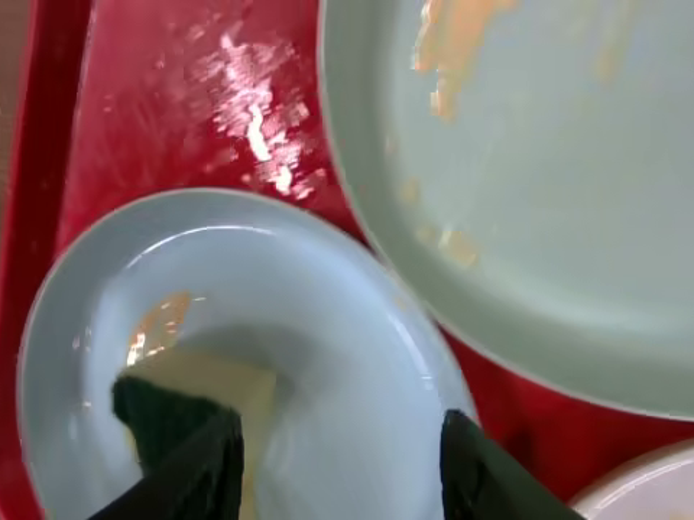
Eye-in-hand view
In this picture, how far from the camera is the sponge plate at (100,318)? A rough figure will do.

20 centimeters.

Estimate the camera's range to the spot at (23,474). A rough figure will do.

22 centimeters.

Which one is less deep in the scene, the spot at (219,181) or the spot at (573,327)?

The spot at (573,327).

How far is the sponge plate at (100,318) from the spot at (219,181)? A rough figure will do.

8 centimeters.

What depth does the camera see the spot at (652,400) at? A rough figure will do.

13 centimeters.

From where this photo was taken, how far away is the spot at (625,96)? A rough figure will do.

14 centimeters.

